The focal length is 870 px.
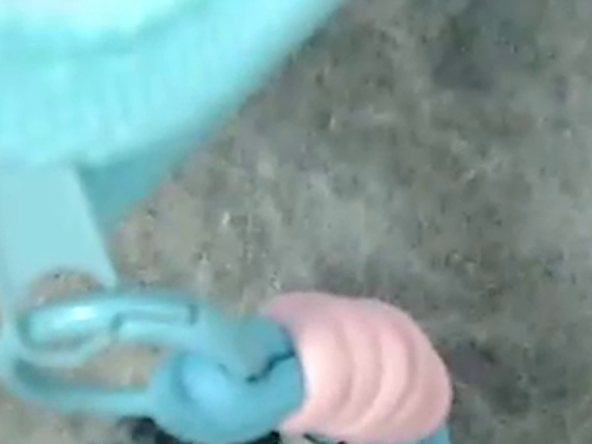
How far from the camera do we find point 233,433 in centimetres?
10.4

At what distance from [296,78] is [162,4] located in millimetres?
66

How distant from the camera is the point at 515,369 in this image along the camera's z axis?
0.503 ft

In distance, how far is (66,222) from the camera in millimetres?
85

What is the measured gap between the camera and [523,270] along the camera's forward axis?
0.154 meters

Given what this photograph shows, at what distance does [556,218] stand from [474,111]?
0.024m

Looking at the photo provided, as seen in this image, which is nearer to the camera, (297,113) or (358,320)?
(358,320)

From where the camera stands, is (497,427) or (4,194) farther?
(497,427)

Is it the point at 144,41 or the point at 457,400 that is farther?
the point at 457,400

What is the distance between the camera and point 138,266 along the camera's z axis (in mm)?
154

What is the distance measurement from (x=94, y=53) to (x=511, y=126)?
89 mm

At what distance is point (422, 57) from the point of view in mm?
155

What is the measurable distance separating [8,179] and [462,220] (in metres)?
0.089

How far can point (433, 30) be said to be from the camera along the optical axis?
0.155 meters

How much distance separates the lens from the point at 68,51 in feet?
0.287

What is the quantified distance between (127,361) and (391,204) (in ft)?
0.175

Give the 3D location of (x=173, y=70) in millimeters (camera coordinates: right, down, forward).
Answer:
(-13, -16, 92)

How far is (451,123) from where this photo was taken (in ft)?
0.509

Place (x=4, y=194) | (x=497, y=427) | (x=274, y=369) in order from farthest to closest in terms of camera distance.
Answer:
(x=497, y=427), (x=274, y=369), (x=4, y=194)

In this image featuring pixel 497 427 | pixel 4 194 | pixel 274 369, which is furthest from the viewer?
pixel 497 427

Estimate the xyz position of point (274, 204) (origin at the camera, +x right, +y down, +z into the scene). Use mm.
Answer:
(-4, -3, 155)

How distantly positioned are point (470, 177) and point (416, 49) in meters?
0.025

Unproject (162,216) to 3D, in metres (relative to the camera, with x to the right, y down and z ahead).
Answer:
(-0.023, -0.001, 0.154)
